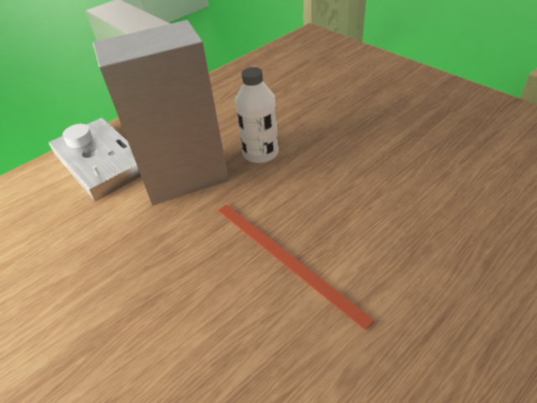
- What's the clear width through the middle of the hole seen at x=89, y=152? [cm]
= 2.5
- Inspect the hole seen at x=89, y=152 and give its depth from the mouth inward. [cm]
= 0.8
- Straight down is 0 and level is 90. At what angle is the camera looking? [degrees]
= 45
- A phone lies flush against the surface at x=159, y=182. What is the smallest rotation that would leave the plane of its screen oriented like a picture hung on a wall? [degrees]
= 0
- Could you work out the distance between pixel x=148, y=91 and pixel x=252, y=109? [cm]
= 16.0
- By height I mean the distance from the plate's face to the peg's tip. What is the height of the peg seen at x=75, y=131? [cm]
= 1.8
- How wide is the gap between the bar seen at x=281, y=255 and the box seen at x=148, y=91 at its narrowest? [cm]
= 5.0
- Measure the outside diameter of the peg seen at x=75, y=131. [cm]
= 4.3
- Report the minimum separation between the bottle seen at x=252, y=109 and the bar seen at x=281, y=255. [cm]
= 10.3
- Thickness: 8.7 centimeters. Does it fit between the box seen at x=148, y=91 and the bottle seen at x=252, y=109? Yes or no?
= no
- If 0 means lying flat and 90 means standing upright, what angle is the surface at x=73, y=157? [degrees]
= 0
